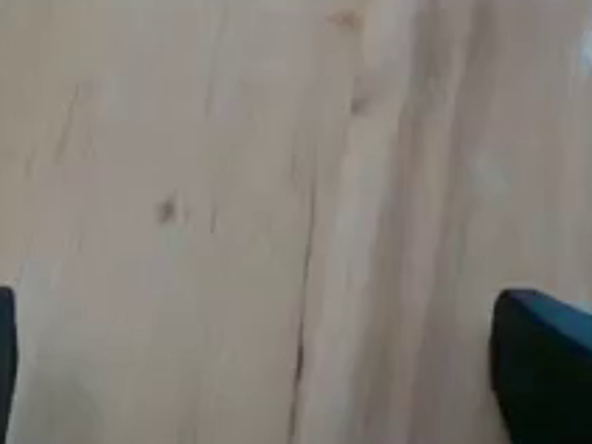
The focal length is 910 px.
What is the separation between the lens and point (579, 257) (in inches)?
4.66

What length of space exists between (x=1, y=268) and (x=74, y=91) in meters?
0.030

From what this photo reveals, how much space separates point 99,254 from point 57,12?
4.4cm

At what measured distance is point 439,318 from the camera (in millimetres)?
119

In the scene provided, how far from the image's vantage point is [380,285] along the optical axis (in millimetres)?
118

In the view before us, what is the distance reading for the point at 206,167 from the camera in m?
0.129

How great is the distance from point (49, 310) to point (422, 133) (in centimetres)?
5.6

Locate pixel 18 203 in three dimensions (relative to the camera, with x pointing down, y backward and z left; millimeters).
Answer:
(-3, -128, 40)

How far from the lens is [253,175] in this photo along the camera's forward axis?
0.412 feet

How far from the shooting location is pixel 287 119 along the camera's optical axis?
12.9 centimetres

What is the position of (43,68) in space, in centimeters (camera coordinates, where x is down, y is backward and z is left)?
(-2.4, -13.8, 4.0)

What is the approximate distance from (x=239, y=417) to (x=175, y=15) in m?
0.064

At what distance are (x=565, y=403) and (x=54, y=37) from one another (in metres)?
0.092

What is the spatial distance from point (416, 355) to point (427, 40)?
0.048 m

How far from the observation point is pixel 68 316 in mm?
120

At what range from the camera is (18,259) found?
12.4 centimetres

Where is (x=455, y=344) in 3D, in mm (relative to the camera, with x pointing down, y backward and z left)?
(15, -117, -19)

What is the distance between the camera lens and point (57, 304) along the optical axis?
121 millimetres
